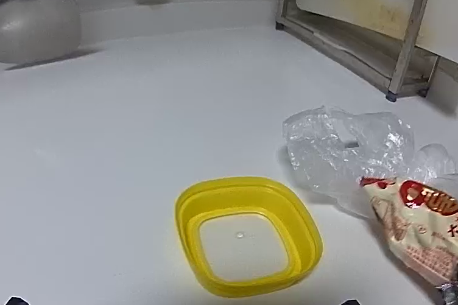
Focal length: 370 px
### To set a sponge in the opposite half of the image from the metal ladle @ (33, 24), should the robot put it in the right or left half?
right

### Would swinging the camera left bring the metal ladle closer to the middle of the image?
yes

